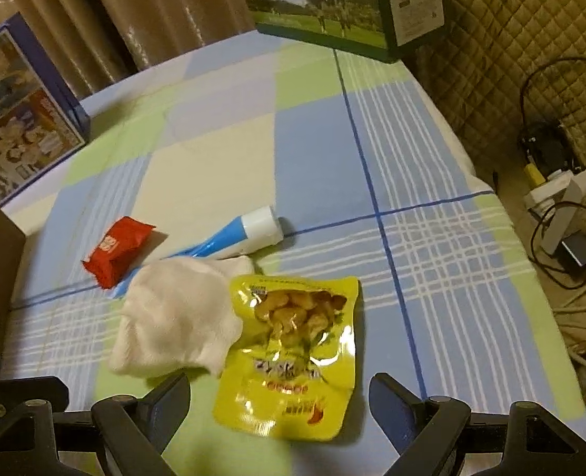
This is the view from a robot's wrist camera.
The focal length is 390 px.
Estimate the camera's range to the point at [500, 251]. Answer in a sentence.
In this image, the depth of the point at [500, 251] is roughly 0.235 metres.
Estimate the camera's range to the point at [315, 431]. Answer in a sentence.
In this image, the depth of the point at [315, 431] is roughly 0.181 metres.
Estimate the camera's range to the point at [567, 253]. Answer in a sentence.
In this image, the depth of the point at [567, 253] is roughly 0.508 metres.
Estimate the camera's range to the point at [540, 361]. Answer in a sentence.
In this image, the depth of the point at [540, 361] is roughly 0.183 metres.
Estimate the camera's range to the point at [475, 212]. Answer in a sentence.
In this image, the depth of the point at [475, 212] is roughly 0.261 metres.
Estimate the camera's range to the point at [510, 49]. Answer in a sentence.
In this image, the depth of the point at [510, 49] is roughly 0.542 metres.
